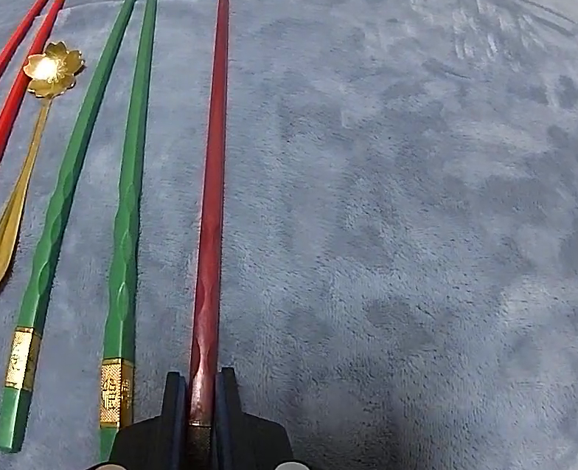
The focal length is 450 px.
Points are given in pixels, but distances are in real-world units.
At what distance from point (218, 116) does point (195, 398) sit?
0.10m

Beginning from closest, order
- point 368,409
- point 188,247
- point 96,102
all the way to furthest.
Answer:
1. point 368,409
2. point 188,247
3. point 96,102

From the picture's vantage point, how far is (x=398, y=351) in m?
0.13

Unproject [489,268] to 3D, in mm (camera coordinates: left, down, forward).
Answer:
(-66, 9, 139)

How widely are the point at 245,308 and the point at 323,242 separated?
0.104 feet

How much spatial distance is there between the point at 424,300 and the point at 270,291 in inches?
1.84

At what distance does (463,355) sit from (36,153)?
0.558 feet

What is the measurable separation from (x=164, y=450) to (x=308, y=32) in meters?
0.18

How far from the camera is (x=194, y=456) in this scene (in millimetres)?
110

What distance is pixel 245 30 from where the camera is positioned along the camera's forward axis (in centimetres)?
19.1

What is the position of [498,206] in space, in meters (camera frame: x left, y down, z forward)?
(-0.074, -0.011, 0.149)

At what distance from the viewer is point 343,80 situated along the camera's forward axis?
17.6cm

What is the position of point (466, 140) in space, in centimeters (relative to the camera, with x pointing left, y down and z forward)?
(-6.8, -3.6, 16.3)

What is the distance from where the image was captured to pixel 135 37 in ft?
0.63

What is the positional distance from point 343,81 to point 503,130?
0.220 feet

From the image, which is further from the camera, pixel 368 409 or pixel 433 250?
pixel 433 250

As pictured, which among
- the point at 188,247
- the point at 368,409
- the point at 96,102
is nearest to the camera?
the point at 368,409

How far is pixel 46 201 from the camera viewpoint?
150 mm

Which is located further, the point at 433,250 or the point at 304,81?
the point at 304,81

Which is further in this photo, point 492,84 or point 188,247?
point 492,84

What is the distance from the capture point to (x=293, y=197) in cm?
15.0

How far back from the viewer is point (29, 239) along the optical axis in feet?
0.47

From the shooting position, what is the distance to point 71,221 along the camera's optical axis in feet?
0.48
